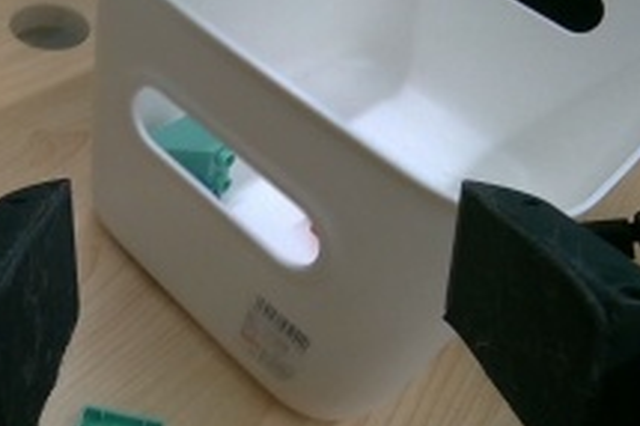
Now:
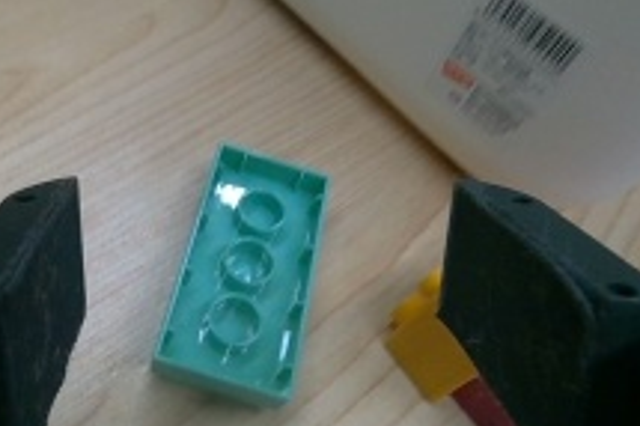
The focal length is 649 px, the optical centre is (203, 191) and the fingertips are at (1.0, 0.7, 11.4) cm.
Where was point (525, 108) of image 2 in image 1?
[292, 368]
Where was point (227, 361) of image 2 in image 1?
out of view
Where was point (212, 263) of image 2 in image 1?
out of view
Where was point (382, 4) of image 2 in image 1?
[197, 285]
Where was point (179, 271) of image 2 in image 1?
out of view
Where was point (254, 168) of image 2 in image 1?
[111, 419]
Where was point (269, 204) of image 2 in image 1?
out of view
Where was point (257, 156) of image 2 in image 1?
[111, 412]
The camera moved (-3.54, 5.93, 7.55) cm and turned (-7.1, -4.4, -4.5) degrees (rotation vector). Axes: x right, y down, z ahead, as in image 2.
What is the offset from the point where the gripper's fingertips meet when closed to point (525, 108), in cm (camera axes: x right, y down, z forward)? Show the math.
Match in image 1: (292, 368)
Lens distortion: small
With the camera's turn undone = (292, 368) rotated by (7.1, 4.4, 4.5) degrees = (329, 294)
Disparity in x = 329 − 525 = -196 px
Pixels from centre = 329 − 203 = 126 px
Depth = (focal length × move right − pixels from centre × move ahead) / disparity = (649 × (-3.54) − 126 × 7.55) / (-196) = (-2297.46 − 951.3) / (-196) = -3248.76 / (-196) = 16.6 cm
Right of the camera = (x − centre x) × depth / focal length = (525 − 203) × 16.6 / 649 = 8.2 cm
Down from the camera = (y − centre y) × depth / focal length = (108 − 191) × 16.6 / 649 = -2.1 cm
From the fingertips = (right, down, depth) − fingertips = (8.2, -2.1, 16.6) − (1.0, 0.7, 11.4) = (7.2, -2.8, 5.2) cm
Would the fingertips close on that exact spot? no
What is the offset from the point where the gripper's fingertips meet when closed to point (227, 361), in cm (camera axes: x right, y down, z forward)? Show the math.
Match in image 1: out of view, so can't triangulate
Depth ≈ 14.8 cm
Right of the camera = (x − centre x) × depth / focal length = (227 − 203) × 14.8 / 649 = 0.5 cm
Down from the camera = (y − centre y) × depth / focal length = (361 − 191) × 14.8 / 649 = 3.9 cm
From the fingertips = (right, down, depth) − fingertips = (0.5, 3.9, 14.8) − (1.0, 0.7, 11.4) = (-0.5, 3.2, 3.4) cm
Would the fingertips close on that exact spot? no
